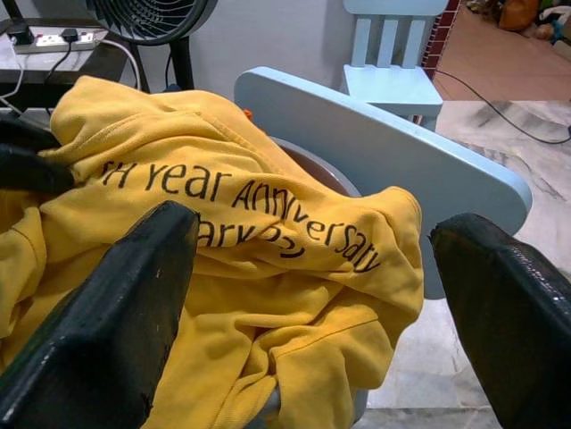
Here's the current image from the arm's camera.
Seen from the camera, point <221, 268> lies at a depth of 0.254 meters.
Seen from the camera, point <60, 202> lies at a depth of 0.230 meters.
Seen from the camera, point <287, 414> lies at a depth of 0.242 meters.
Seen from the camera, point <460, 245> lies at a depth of 0.087 meters.
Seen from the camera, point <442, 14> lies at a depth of 1.260 meters.
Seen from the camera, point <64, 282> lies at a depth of 0.236 meters.
